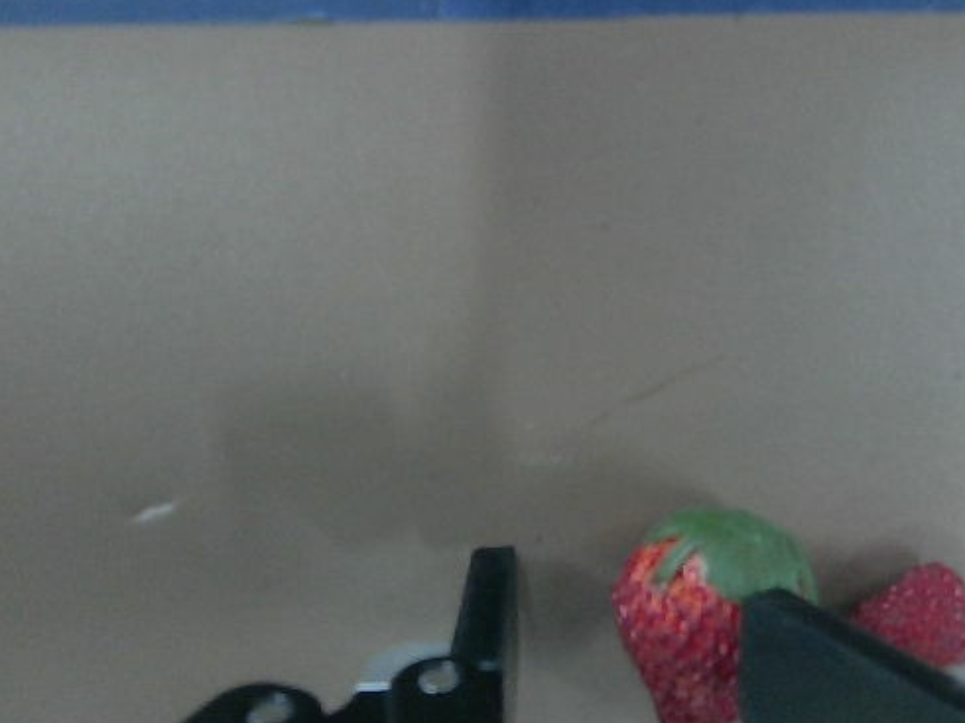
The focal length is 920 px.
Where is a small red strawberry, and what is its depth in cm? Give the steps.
Location: (704, 560)
Edges: (649, 688), (760, 520)
Span in the image = sqrt((760 - 649)^2 + (688 - 520)^2) = 201 px
Actual span: about 3.3 cm
Depth = focal length * actual span / span in the image = 920 * 3.3 / 201 = 15.1 cm
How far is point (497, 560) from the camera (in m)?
0.148
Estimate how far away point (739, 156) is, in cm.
13.7
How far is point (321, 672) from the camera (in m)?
0.155
